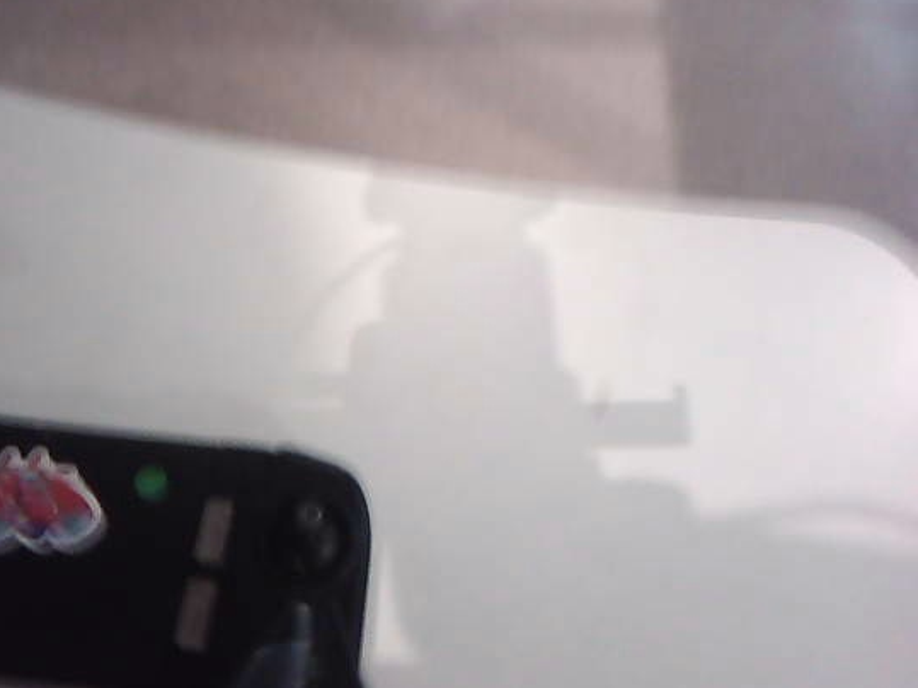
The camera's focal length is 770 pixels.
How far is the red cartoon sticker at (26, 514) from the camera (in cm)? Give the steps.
Actual size ≈ 2.9 cm
Edge pixels: (25, 458), (27, 547)
Size in the image = √((27 − 25)² + (547 − 458)²) = 89 px
Distance = focal length × actual size ÷ size in the image = 770 × 2.9 ÷ 89 = 25.1 cm
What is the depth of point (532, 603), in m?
0.274
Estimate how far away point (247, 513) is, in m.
0.248
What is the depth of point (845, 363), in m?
0.341
